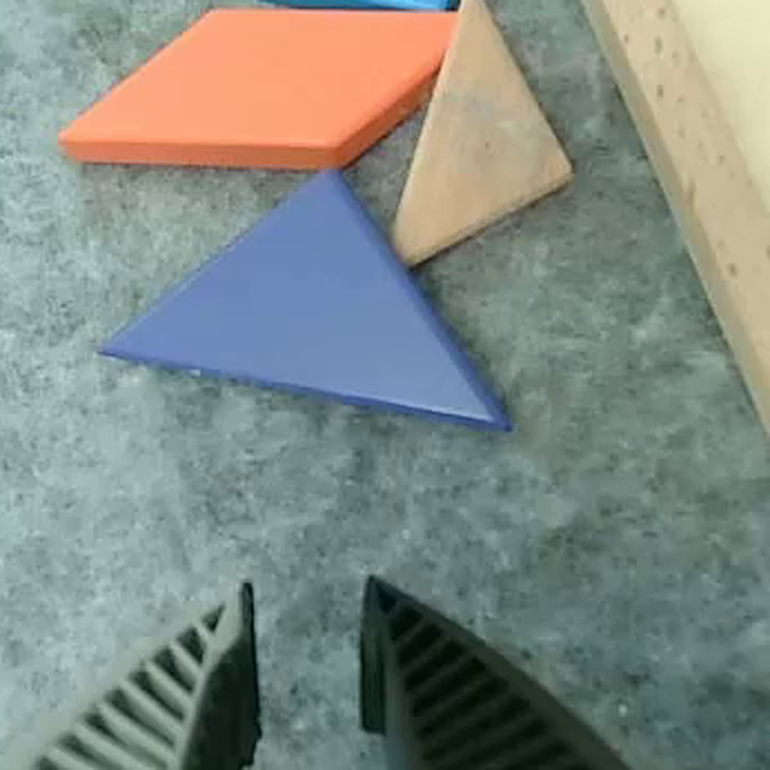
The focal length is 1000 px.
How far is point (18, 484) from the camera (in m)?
0.167
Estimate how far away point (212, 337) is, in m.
0.158
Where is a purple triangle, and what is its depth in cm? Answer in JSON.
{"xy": [310, 326], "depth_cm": 15.5}
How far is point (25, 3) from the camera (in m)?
0.191
